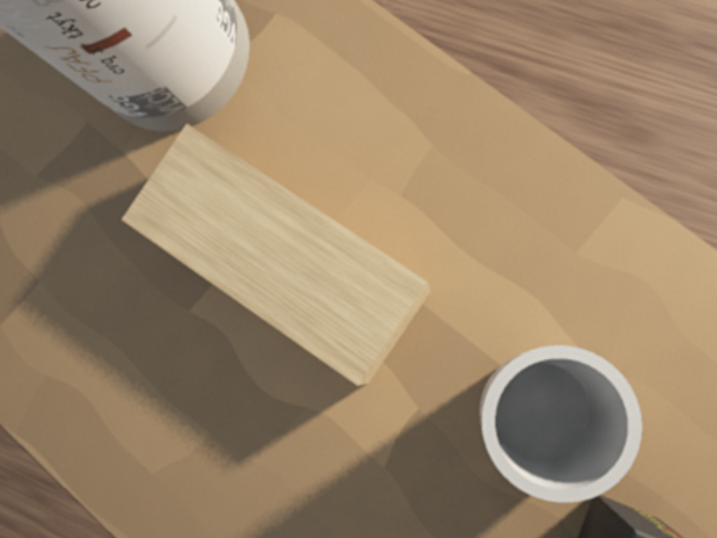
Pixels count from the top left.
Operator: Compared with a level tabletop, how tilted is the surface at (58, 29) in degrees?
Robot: 90
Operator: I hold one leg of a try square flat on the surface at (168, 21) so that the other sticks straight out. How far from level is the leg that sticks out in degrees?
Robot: 0
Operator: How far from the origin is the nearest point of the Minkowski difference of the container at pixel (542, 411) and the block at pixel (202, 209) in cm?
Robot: 3.2
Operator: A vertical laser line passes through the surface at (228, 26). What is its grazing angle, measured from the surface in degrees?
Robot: 0
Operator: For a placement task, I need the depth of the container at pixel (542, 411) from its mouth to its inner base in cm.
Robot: 4.6
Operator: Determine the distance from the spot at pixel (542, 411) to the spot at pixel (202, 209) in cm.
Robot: 13.0
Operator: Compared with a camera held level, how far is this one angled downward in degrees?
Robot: 79
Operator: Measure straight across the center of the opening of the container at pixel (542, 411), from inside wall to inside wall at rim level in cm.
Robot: 3.4
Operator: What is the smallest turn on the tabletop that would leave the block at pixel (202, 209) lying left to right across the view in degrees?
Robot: 34
